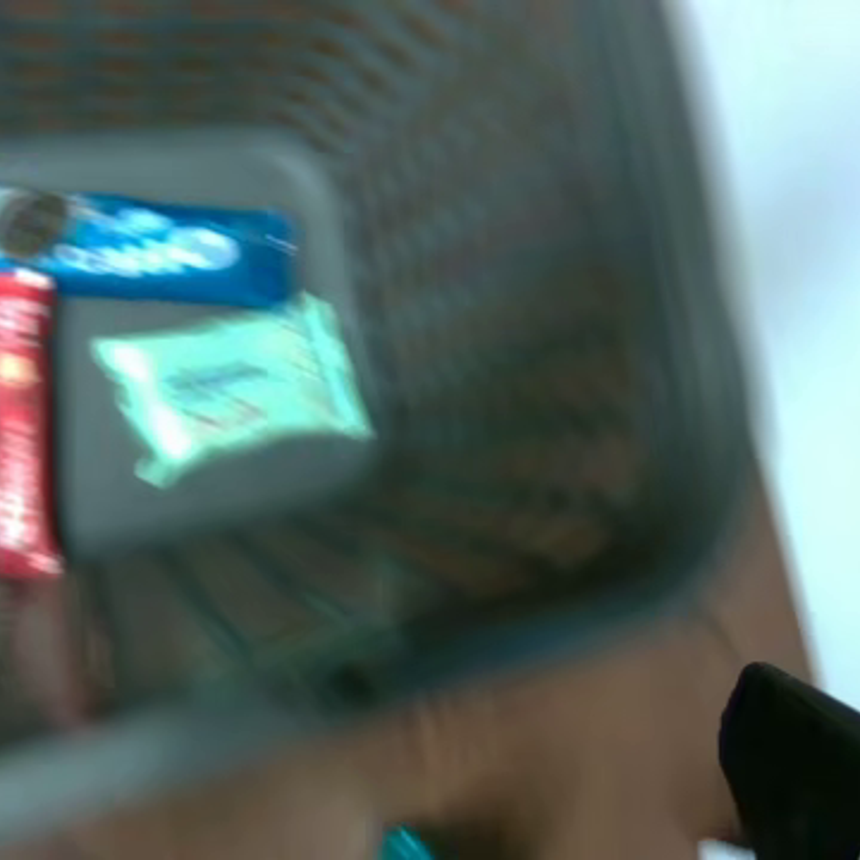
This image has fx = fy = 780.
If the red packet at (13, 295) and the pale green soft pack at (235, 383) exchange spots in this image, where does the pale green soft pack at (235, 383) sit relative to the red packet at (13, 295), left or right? Left
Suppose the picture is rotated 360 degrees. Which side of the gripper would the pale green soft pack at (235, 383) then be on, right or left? Left
